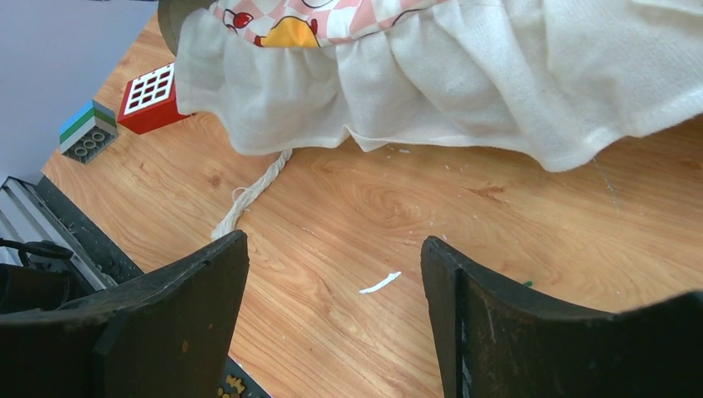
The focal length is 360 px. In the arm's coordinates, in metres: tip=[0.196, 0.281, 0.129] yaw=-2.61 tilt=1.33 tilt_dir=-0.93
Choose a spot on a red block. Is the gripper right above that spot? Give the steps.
Red block: at (147, 114)
Spot straight below the gripper: (408, 287)
Error right in the picture ≈ -0.291 m
Error up in the picture ≈ 0.217 m
Picture right, in the arm's axes = (cos(yaw), sin(yaw)) = (cos(-2.61), sin(-2.61)) = (-0.862, -0.507)
Picture up, in the arm's axes = (-sin(yaw), cos(yaw)) = (0.507, -0.862)
Move = error right * picture right + error up * picture up = -0.291 * (-0.862, -0.507) + 0.217 * (0.507, -0.862) = (0.361, -0.040) m
Target = tip + move = (0.196, 0.281) + (0.361, -0.040) = (0.557, 0.241) m
Length of the move = sqrt(0.361^2 + (-0.040)^2) = 0.363 m
Lined up (within 0.02 m)? 0.363 >= 0.02, so no
